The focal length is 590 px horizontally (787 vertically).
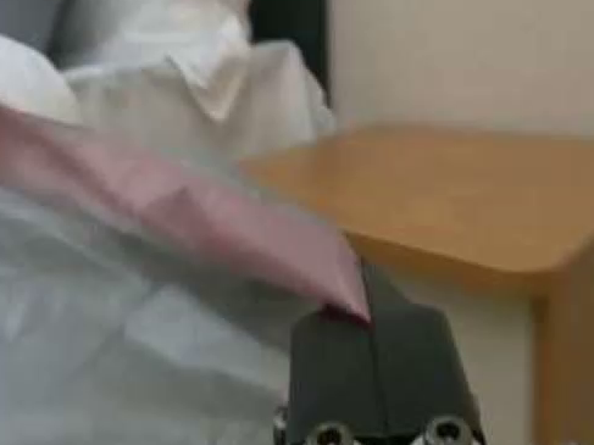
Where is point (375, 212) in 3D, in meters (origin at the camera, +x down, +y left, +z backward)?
(-0.005, -0.060, -0.452)

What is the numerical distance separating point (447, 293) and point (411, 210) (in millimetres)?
81

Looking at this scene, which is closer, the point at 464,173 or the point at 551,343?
the point at 551,343

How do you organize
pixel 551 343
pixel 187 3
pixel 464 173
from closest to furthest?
1. pixel 551 343
2. pixel 464 173
3. pixel 187 3

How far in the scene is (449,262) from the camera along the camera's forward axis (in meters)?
0.361

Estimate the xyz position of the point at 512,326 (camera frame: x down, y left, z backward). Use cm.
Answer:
(4.8, -13.2, -35.5)

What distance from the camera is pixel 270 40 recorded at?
85.0 cm

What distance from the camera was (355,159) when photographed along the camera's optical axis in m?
0.626

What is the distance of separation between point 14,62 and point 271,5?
39.1cm

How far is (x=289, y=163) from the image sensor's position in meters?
0.630

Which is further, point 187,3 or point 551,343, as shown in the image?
point 187,3

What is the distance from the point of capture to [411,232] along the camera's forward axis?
0.405 meters

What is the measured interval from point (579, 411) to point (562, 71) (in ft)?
1.129

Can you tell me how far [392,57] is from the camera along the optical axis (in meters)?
0.800

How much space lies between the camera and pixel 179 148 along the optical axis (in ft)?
2.291

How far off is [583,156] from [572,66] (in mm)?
111

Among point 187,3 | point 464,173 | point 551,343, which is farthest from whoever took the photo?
point 187,3

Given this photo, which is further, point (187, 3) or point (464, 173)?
point (187, 3)

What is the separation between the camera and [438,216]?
0.433 metres

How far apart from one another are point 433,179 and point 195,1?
37.2 centimetres

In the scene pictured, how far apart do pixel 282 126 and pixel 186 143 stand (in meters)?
0.150

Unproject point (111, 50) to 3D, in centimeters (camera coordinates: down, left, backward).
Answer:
(-16.1, 23.2, -75.5)

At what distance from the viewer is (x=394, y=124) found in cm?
78.6
